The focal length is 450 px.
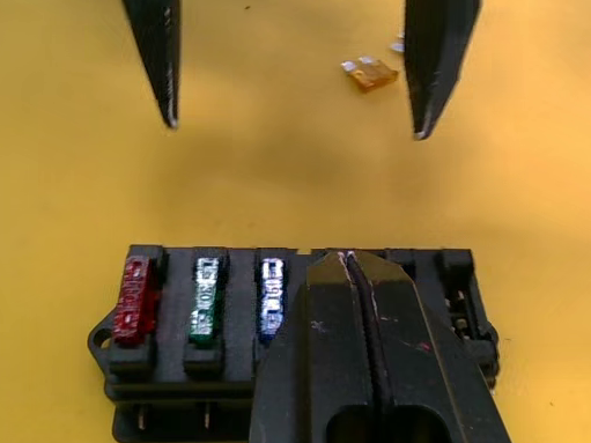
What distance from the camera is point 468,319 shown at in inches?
4.32

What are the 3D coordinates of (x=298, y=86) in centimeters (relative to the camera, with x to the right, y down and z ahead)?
(0.1, -5.0, 16.9)

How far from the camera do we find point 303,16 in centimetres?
19.0

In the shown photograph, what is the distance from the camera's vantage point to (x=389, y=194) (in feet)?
0.473

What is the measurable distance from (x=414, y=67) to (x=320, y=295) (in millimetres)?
89

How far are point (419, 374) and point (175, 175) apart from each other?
0.108 metres

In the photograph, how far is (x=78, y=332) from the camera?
12.0 centimetres

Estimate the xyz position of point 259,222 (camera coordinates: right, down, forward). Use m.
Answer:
(-0.011, 0.000, 0.138)

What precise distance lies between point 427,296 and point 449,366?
0.050 metres

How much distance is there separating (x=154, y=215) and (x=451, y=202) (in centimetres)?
9.3

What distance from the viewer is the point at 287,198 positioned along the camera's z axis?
14.3 centimetres

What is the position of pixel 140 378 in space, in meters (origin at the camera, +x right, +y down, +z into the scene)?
(-0.033, 0.034, 0.097)

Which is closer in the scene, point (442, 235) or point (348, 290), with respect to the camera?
point (348, 290)

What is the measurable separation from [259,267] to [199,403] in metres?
0.033

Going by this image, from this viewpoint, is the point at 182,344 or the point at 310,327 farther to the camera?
the point at 182,344

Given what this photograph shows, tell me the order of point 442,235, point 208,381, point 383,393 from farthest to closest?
point 442,235
point 208,381
point 383,393

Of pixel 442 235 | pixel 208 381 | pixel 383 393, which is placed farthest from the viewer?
pixel 442 235

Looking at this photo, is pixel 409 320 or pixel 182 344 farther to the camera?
pixel 182 344

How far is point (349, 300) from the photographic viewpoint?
73mm

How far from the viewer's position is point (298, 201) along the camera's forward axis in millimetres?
142

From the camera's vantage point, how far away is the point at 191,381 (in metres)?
0.097

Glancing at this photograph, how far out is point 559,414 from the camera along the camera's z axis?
109 mm

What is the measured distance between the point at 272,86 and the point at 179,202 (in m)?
0.059
